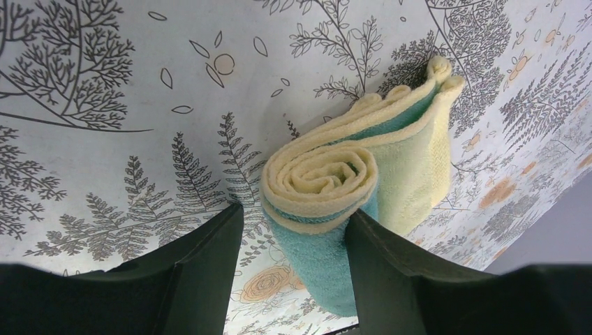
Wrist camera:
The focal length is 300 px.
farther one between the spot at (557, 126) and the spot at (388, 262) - The spot at (557, 126).
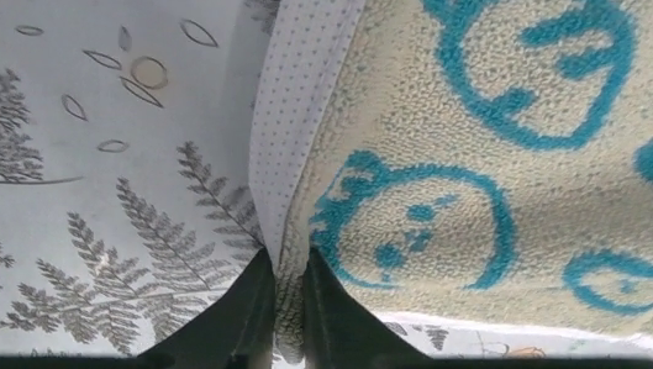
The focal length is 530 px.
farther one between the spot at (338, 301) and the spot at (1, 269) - The spot at (1, 269).
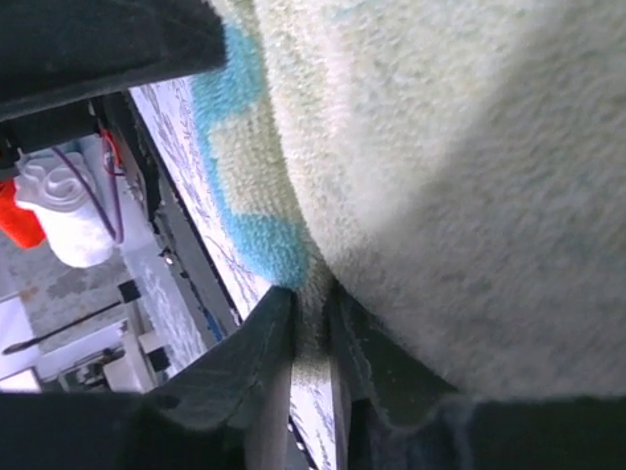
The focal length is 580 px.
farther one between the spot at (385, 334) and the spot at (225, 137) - The spot at (225, 137).
